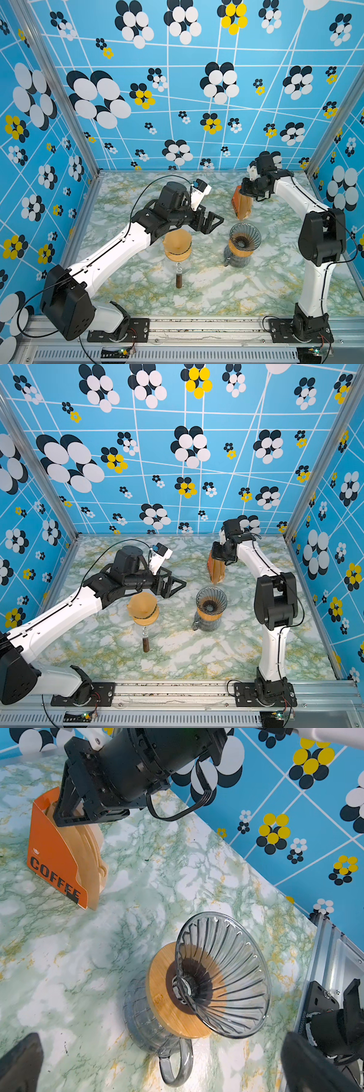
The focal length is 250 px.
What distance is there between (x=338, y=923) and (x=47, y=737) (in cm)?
82.6

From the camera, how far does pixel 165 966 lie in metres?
0.280

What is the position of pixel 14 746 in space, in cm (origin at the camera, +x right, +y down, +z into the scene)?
(-34.4, -31.5, 46.8)

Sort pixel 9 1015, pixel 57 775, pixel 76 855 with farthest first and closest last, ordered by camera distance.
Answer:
1. pixel 57 775
2. pixel 76 855
3. pixel 9 1015

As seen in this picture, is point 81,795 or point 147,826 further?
point 147,826

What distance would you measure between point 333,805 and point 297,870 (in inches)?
6.27

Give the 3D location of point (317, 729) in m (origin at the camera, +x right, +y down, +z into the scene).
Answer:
(0.091, -0.114, 0.172)

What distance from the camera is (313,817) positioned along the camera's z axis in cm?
58.7

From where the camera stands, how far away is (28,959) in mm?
308

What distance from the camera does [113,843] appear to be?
0.471 m

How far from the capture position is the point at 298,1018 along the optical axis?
0.483 metres

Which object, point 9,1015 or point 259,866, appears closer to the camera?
point 9,1015

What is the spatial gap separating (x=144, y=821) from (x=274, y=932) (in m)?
0.372

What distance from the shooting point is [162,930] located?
432mm

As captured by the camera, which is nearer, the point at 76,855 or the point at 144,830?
the point at 76,855

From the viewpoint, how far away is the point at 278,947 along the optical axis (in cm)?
55.1

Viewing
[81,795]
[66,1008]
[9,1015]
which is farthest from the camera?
[66,1008]

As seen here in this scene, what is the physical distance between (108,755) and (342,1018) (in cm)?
48.8

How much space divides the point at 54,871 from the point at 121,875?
12.5 centimetres

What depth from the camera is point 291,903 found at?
2.148 ft

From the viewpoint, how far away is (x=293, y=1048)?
93 millimetres

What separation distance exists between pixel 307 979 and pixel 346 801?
357mm

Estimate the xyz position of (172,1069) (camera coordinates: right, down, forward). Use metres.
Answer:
(-0.014, 0.200, 0.336)
